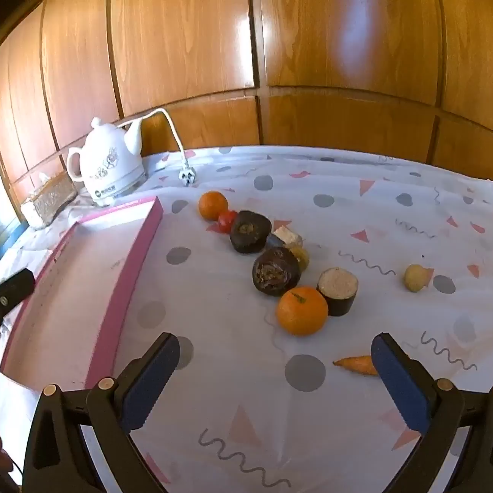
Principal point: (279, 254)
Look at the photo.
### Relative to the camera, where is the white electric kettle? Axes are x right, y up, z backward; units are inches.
[-13.2, 7.7, -14.2]

